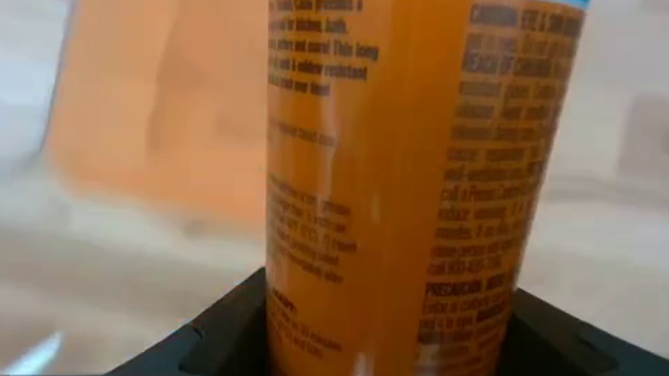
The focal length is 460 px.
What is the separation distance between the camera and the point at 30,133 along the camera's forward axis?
0.828ft

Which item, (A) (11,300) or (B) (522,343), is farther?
(A) (11,300)

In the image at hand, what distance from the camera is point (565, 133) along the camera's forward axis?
0.249 metres

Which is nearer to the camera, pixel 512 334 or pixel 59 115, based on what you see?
pixel 512 334

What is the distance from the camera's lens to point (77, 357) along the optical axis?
9.89 inches

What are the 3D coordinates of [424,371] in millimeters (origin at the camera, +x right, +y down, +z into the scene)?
(14, 28, 69)

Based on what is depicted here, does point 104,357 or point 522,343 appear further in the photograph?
point 104,357

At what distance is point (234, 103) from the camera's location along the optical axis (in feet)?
0.823

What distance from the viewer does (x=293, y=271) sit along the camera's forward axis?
0.072 m

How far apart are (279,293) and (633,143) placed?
24.6 cm

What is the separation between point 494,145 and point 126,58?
0.800ft

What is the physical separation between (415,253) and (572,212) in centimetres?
21.9

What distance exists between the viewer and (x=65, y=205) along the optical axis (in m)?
0.252

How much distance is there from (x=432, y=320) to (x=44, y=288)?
26.1cm

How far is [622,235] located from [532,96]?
23.0 cm

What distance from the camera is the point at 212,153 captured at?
25.1cm

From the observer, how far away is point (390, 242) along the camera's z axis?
0.208 ft

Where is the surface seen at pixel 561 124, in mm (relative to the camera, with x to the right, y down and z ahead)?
(123, -34, 249)

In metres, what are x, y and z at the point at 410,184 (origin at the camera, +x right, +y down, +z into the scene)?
(0.010, 0.000, 0.061)

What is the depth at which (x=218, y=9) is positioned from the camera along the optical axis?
0.251 metres

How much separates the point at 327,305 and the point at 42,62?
0.261 metres
